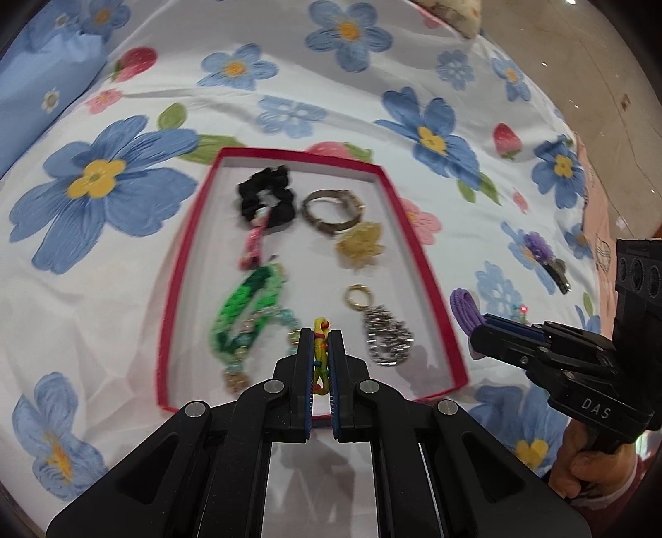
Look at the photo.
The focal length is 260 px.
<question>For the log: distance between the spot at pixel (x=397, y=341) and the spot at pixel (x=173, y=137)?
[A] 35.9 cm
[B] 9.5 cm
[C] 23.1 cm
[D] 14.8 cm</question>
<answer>A</answer>
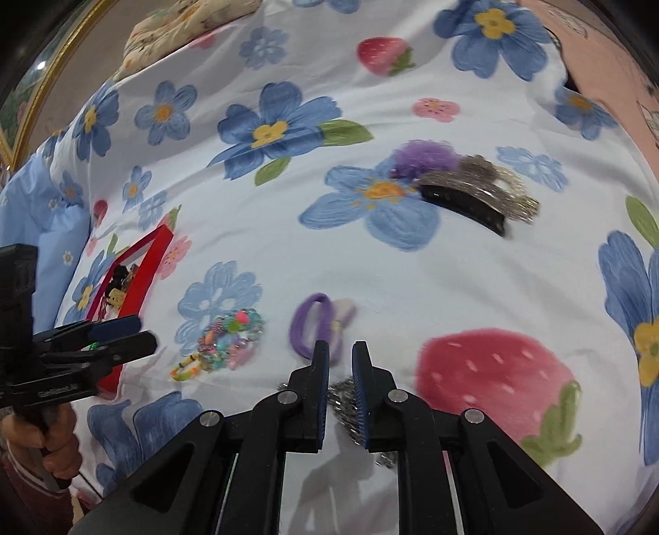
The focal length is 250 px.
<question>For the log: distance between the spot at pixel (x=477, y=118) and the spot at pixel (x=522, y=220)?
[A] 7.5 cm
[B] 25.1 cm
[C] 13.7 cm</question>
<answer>B</answer>
